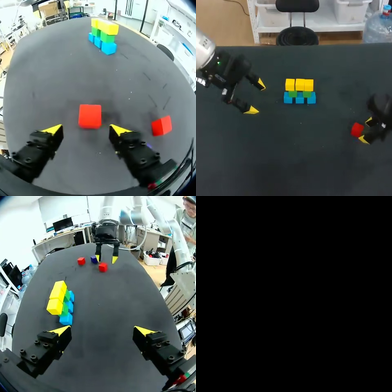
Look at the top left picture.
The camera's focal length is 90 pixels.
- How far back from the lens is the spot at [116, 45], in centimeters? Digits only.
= 25.4
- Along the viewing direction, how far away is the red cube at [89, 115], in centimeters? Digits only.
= 11.3
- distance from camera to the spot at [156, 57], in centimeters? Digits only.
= 25.7
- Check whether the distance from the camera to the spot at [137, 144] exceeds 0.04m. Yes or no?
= yes
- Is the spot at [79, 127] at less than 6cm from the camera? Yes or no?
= no
